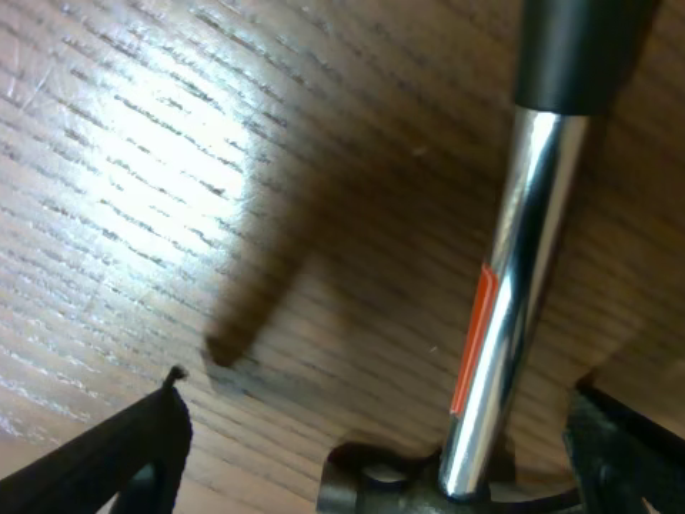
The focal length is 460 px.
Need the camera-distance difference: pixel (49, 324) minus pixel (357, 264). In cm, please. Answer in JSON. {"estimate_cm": 2.2}
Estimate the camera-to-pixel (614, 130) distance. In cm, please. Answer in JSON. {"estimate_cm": 6.5}
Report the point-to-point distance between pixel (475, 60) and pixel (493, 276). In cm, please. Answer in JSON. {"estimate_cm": 3.2}
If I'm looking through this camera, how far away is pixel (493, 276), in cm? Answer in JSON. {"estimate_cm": 7.2}
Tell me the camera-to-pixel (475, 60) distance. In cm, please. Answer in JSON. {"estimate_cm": 6.4}
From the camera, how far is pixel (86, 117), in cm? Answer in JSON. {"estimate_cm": 7.9}
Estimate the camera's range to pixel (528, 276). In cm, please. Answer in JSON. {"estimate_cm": 7.0}
